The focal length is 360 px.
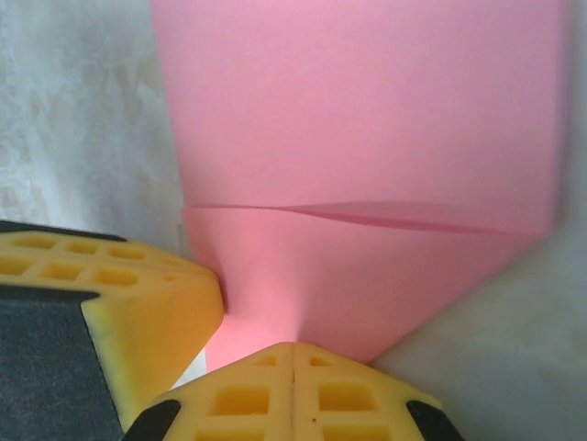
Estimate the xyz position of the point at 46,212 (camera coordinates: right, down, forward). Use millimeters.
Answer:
(-138, -7, 199)

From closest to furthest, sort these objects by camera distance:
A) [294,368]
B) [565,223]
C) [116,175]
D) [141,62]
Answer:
[565,223], [294,368], [141,62], [116,175]

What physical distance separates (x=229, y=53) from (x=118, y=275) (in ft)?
0.208

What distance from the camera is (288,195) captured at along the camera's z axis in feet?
0.279

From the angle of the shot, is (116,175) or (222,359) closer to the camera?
(222,359)

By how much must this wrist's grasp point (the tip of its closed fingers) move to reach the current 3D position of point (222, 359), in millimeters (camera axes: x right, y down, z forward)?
(-24, 8, 22)

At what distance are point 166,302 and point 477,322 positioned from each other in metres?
0.069

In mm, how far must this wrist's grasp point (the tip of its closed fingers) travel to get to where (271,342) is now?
9

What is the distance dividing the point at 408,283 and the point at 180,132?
0.253ft

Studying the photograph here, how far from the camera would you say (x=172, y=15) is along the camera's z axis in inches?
3.88

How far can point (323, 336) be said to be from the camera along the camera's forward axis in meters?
0.086

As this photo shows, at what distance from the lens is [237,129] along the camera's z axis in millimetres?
91

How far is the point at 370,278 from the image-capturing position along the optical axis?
0.247 ft

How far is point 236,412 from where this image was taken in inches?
2.80

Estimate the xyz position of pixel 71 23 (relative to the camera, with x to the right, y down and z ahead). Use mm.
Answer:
(-85, -77, 136)

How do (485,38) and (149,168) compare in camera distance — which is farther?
(149,168)

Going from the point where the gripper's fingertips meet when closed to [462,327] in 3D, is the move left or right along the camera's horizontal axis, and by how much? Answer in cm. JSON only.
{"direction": "right", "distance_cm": 3.0}

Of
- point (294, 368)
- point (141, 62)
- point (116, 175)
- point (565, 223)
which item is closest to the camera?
point (565, 223)

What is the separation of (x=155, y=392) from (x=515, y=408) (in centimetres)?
7.9

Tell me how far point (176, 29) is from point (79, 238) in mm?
67

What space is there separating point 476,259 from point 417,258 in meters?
0.010

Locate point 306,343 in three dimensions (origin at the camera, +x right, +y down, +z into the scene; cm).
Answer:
(0.3, 2.9, 8.9)

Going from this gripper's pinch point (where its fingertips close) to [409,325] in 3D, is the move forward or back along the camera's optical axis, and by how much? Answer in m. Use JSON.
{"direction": "back", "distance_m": 0.022}

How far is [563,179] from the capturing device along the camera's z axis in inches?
2.03

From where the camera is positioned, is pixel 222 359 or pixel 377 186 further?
pixel 222 359

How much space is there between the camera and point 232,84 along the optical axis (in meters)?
0.089

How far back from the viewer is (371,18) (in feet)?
0.212
